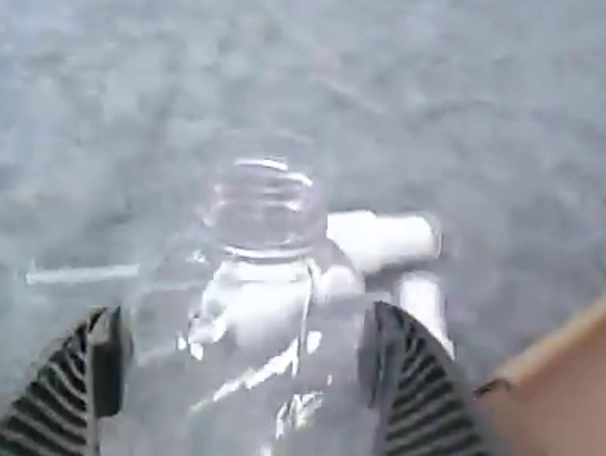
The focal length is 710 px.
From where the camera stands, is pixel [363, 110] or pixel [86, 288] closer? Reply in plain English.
Going with pixel [86, 288].

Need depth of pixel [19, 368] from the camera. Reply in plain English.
It's roughly 0.230 m from the lens.

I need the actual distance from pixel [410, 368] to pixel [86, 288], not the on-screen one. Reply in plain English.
~0.159 m

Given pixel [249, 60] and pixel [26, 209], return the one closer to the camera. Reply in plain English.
I'd say pixel [26, 209].

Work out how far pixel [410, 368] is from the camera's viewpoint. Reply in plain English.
It's about 0.115 m away.

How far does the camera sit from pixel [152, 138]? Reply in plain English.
Looks like 0.276 m.

